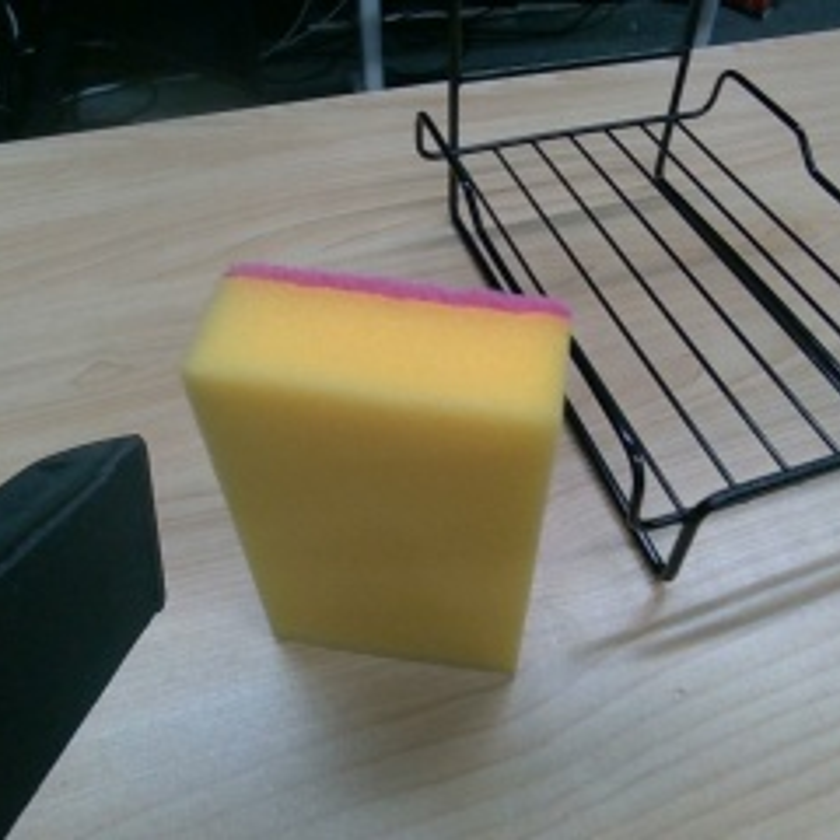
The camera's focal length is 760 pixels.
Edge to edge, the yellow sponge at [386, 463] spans 6.6 cm.
